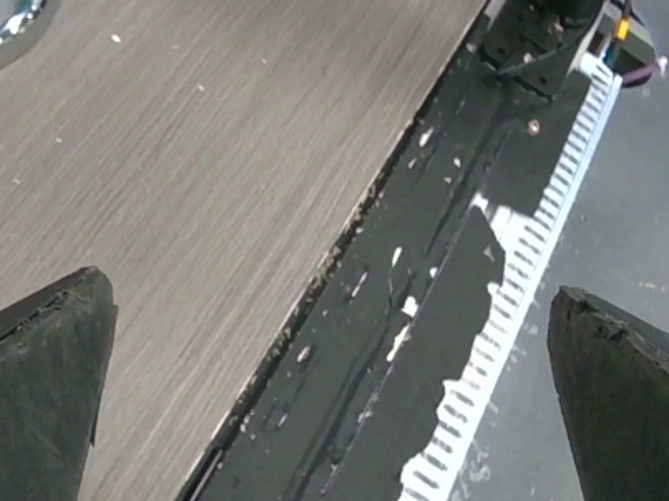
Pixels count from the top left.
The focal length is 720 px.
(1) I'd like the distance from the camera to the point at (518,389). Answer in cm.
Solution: Depth: 47 cm.
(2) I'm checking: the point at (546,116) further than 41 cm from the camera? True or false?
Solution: true
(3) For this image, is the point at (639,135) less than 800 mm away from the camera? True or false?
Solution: true
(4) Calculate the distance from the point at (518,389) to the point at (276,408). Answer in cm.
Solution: They're about 16 cm apart.
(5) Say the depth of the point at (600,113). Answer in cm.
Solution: The point at (600,113) sits about 56 cm away.
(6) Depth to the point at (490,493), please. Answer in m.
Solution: Roughly 0.44 m.
